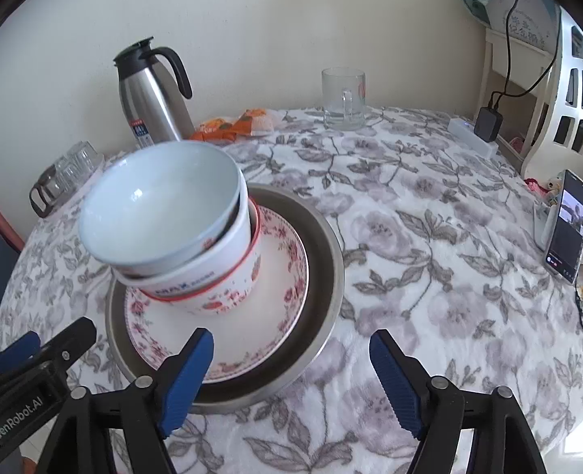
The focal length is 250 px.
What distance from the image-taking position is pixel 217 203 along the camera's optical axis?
0.489 feet

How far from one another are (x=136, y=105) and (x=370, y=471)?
63.0cm

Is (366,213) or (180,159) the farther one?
(366,213)

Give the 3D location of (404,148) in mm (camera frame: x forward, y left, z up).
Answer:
(382, -193, 156)

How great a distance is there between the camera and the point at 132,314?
192 mm

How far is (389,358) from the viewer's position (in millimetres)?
84

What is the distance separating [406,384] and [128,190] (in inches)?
8.09

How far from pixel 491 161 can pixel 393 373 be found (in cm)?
50.4

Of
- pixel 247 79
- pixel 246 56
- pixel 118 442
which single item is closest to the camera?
pixel 118 442

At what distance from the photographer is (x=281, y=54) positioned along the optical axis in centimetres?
46.0

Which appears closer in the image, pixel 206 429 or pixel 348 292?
pixel 206 429

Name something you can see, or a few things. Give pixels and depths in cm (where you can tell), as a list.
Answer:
- round metal tray [324,269]: 19.7 cm
- phone [568,225]
- steel thermos jug [151,95]: 36.7 cm
- floral plate [268,294]: 22.0 cm
- glass mug [343,99]

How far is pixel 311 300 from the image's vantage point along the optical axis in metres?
0.184

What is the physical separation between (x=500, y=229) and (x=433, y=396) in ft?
1.062

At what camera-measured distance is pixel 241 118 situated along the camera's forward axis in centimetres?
44.6

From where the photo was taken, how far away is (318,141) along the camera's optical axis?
41.2 centimetres

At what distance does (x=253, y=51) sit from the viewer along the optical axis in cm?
45.0

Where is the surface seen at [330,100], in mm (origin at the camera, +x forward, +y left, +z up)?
(406, -70, 252)
